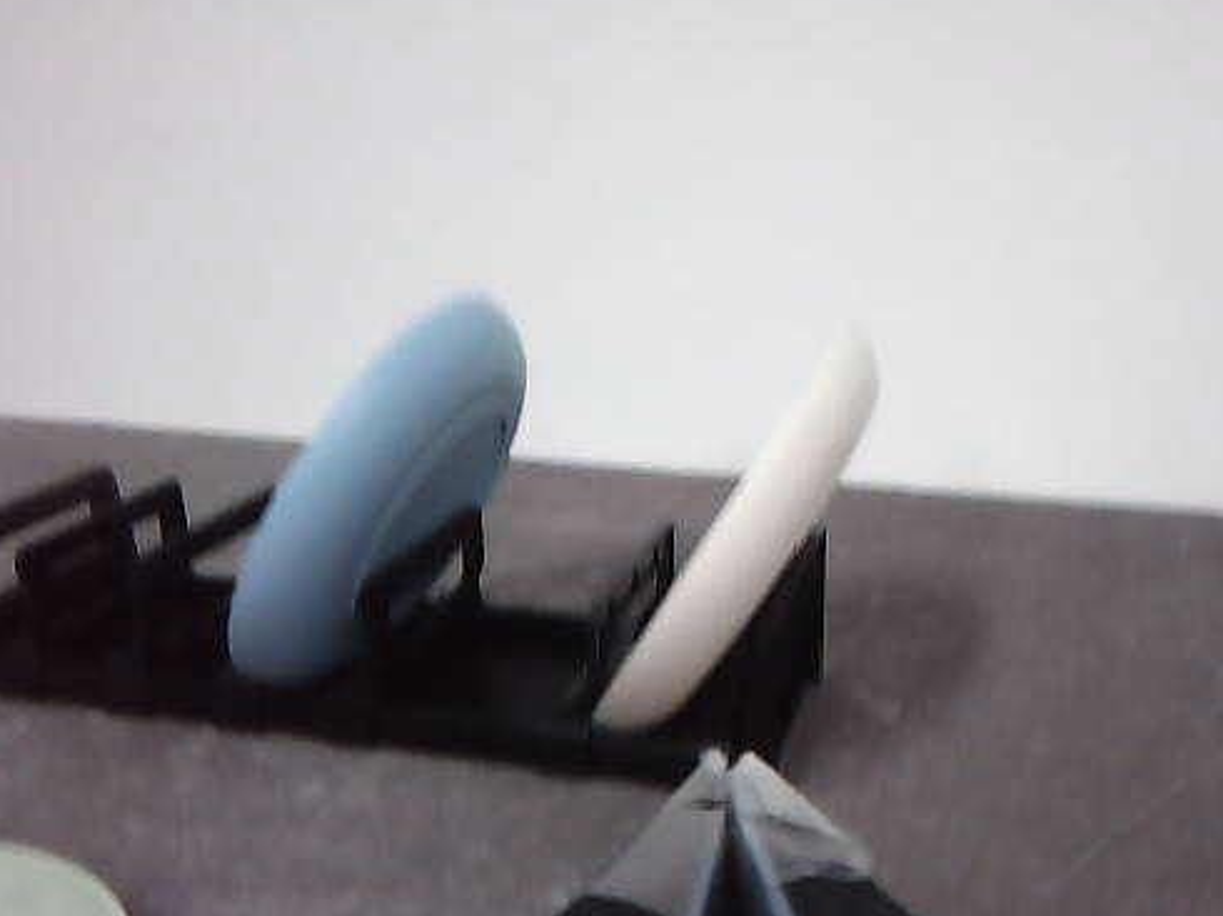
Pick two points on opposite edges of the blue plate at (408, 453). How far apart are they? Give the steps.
Real size ≈ 17.9 cm
Edges: (232, 661), (513, 330)
Apparent size = √((513 - 232)² + (661 - 330)²) = 434 px
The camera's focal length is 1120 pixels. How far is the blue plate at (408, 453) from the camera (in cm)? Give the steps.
Depth = focal length × real size / apparent size = 1120 × 17.9 / 434 = 46.2 cm
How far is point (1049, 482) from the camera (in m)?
0.780
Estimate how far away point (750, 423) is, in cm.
81.1
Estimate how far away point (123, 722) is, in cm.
51.3
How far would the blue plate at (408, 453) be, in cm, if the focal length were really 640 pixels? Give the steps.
Depth = focal length × real size / apparent size = 640 × 17.9 / 434 = 26.4 cm
